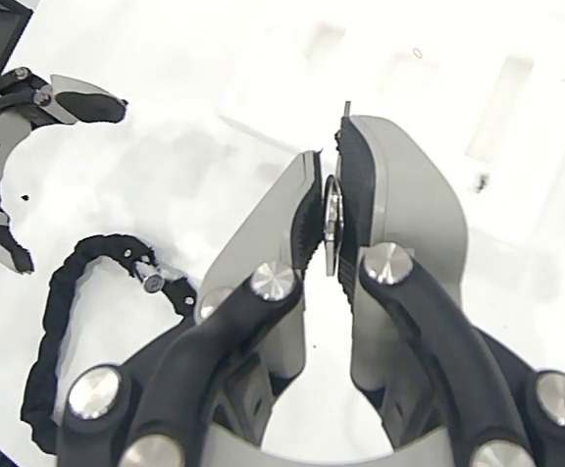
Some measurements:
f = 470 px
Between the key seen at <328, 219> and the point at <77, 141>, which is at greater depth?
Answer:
The point at <77, 141>.
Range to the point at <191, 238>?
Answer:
The depth is 489 millimeters.
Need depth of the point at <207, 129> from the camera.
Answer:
It's roughly 499 millimeters from the lens.
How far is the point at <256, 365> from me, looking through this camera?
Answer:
That's 87 millimeters.
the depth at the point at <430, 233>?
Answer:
92 millimeters, roughly.
